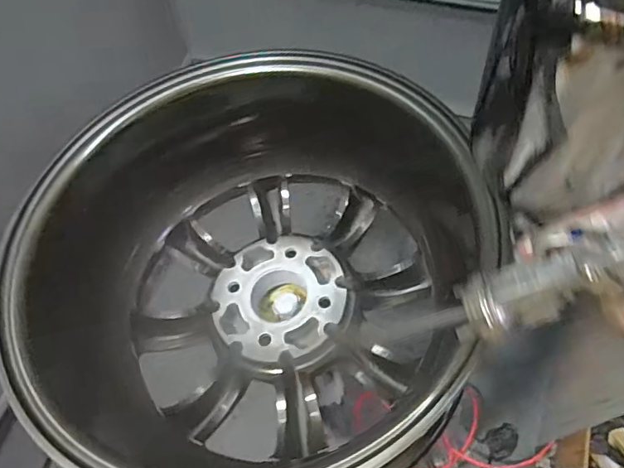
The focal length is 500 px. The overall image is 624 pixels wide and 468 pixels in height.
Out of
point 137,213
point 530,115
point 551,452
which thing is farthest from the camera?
point 551,452

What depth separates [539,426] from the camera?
121.7 cm

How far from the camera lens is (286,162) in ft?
1.994

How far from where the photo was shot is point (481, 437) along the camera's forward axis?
4.162 feet

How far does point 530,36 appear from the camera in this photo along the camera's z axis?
0.533ft

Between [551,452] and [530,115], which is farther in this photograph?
[551,452]

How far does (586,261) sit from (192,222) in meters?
0.484

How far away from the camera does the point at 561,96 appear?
16.4 centimetres

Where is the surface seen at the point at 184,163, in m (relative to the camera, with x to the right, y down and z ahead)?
(-0.145, -0.080, 0.583)

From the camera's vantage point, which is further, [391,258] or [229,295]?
[391,258]

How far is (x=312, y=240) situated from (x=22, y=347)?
28.4 cm

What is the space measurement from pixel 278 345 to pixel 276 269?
87 millimetres

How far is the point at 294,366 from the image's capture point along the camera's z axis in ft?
1.607

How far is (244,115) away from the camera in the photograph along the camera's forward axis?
1.927 ft

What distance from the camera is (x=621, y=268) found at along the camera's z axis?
0.627 feet

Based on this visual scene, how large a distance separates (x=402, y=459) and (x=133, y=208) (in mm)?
385

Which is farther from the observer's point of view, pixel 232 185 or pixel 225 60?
pixel 232 185

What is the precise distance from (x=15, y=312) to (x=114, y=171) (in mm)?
191

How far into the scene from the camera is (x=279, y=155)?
60.6cm

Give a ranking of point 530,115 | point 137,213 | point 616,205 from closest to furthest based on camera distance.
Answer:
point 530,115 < point 616,205 < point 137,213

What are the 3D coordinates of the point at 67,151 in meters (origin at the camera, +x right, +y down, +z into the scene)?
(-0.226, -0.076, 0.481)

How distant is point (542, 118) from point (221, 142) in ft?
1.509

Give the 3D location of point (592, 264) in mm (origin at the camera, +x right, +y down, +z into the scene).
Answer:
(112, 12, 193)
